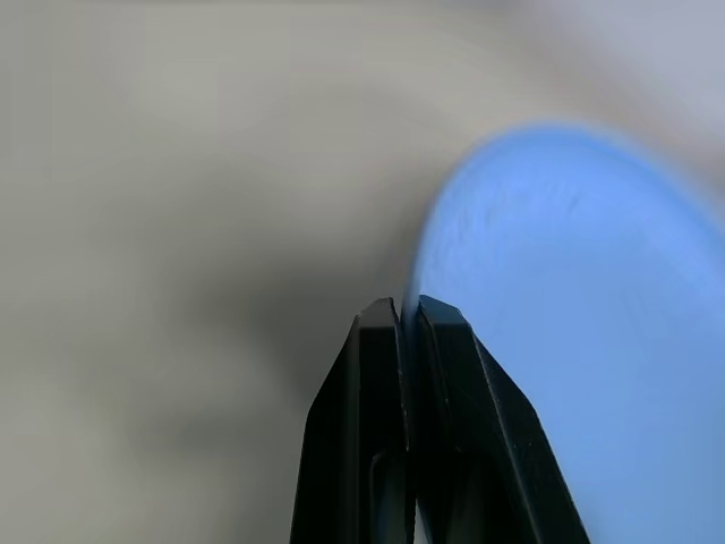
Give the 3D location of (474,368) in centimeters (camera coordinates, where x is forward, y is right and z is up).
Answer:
(7.0, 1.7, -1.5)

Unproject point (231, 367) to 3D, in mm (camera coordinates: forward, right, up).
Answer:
(132, -39, -28)

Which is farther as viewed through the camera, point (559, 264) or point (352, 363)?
point (559, 264)

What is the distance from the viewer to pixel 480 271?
0.133 m

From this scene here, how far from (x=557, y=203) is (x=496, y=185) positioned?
0.095 feet

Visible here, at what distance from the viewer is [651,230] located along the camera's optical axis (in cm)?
17.9

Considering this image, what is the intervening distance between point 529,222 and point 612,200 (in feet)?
0.158

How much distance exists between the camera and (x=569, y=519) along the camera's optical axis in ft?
0.181

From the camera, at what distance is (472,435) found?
2.40 inches

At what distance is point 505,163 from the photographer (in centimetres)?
15.0

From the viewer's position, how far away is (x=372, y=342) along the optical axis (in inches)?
2.91

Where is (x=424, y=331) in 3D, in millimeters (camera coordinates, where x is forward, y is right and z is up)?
(79, 11, -10)

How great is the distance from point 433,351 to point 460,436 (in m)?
0.016

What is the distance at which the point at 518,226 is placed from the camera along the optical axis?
0.481 feet

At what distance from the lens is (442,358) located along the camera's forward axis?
2.82 inches

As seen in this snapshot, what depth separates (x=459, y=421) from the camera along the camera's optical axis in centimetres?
6.3

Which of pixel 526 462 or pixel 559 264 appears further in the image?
pixel 559 264

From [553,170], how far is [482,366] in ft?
0.378

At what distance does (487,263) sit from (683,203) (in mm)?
114

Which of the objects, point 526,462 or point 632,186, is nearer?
point 526,462
